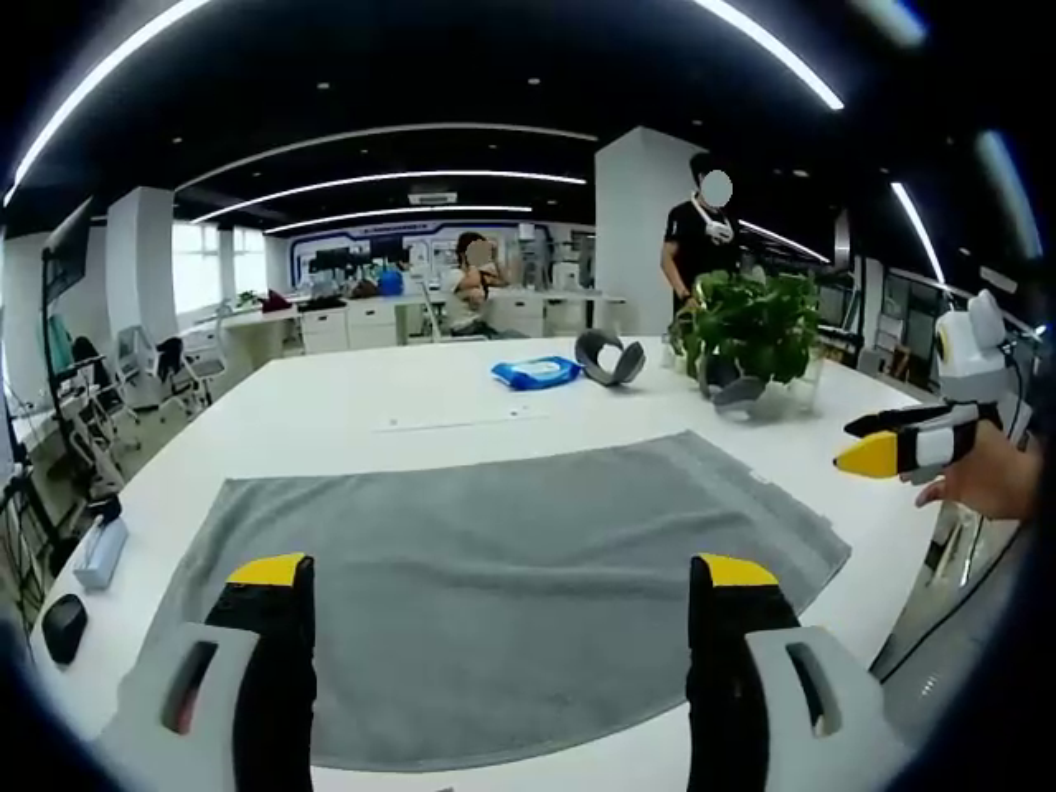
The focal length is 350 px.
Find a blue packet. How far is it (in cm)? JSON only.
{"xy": [545, 372], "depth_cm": 73.7}
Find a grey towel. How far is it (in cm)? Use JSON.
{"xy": [500, 603], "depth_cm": 24.3}
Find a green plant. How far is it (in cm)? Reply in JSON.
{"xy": [753, 322], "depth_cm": 57.8}
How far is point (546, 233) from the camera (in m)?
5.735
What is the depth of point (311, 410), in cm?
59.9
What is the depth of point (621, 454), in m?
0.464
